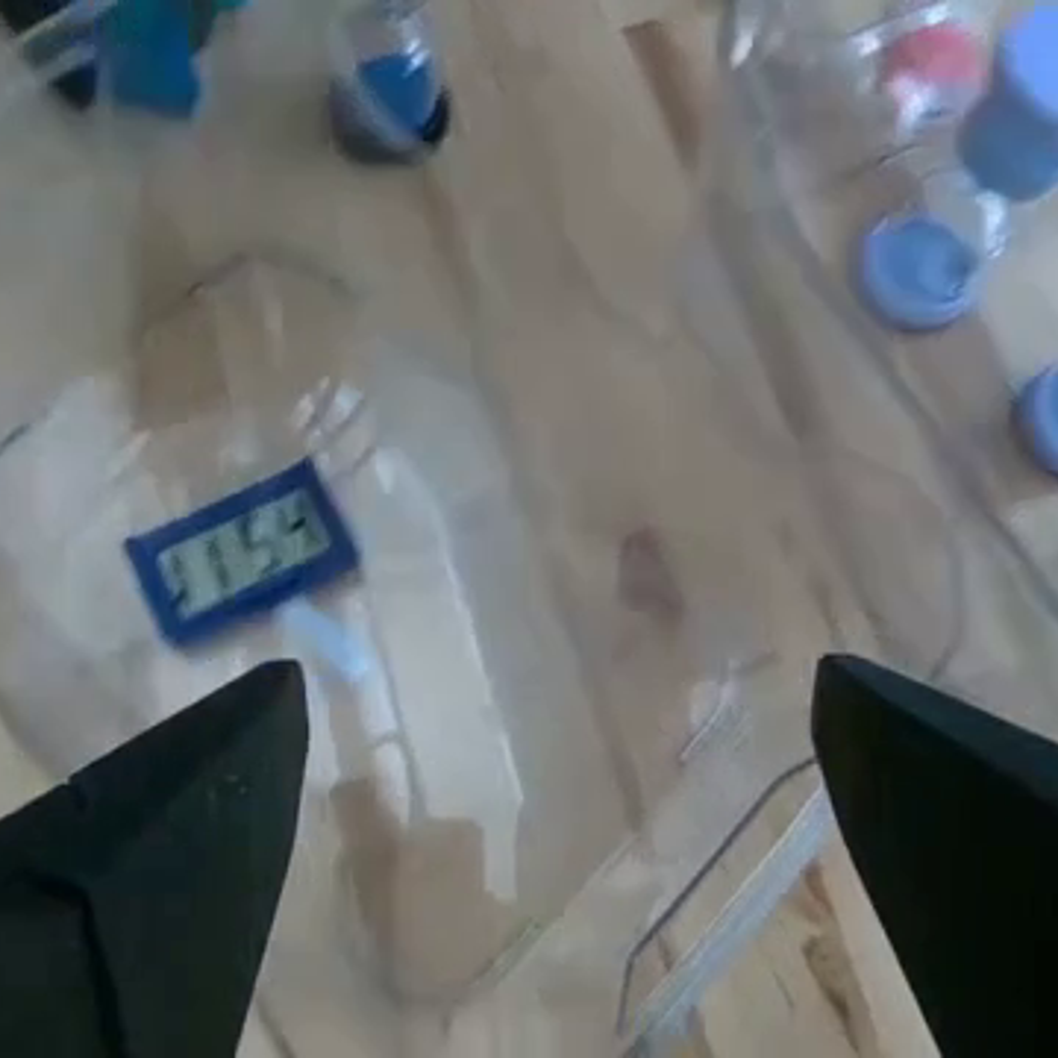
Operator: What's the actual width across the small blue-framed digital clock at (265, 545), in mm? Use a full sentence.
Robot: The width of the small blue-framed digital clock at (265, 545) is 36 mm.
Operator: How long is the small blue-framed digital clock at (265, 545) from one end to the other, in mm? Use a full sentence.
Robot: Tip to tip, the small blue-framed digital clock at (265, 545) measures about 60 mm.
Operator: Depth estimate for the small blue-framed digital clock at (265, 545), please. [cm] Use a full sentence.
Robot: The camera is separated from the small blue-framed digital clock at (265, 545) by 28.3 cm.
